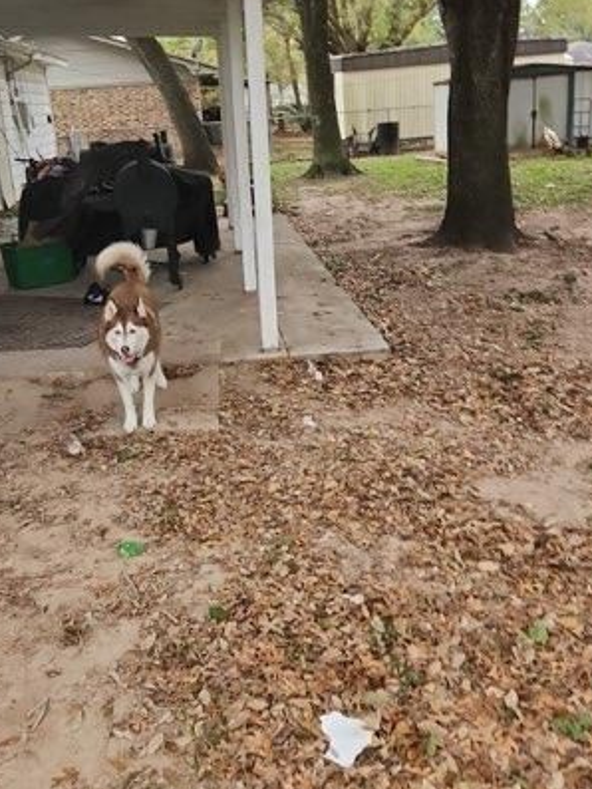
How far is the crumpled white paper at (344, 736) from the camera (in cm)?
217.9
